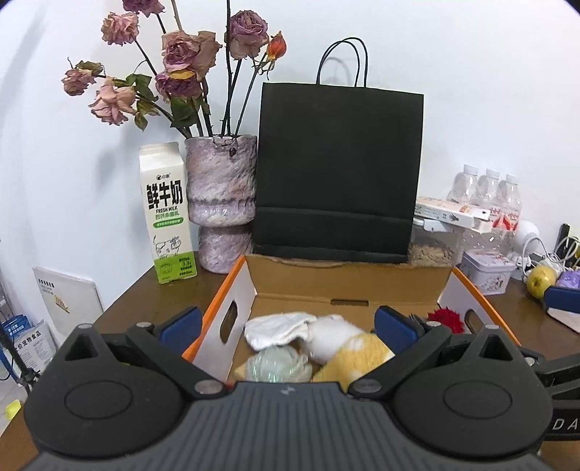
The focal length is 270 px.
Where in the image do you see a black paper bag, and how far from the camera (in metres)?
[337,174], 0.404 metres

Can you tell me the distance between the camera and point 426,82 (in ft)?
1.379

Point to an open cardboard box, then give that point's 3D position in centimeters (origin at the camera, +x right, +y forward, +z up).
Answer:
(348,286), at (8.9, 39.8, -6.8)

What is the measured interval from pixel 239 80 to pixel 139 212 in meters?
0.385

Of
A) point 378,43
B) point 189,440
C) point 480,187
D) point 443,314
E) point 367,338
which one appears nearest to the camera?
point 189,440

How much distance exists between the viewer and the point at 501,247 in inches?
18.46

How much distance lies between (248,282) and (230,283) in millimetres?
70

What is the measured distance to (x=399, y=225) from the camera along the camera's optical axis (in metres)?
0.414

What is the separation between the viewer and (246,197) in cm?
44.2

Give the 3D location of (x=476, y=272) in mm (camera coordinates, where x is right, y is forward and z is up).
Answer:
(346, 410, -57)

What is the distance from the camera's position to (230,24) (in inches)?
10.46

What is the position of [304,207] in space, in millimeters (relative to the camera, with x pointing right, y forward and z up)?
(25, 430, 55)

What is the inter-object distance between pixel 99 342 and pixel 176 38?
1.153 feet

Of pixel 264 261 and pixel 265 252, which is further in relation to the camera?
pixel 265 252

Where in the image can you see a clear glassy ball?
(277, 365)

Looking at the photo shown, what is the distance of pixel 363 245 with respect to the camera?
0.437m

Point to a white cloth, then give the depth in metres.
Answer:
(279, 328), 0.273 metres

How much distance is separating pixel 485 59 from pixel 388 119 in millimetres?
354

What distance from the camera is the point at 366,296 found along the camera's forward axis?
0.401 m

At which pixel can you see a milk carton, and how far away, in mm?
(168,213), 411 mm

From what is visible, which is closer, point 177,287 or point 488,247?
point 177,287

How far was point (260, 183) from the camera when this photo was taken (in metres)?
0.423
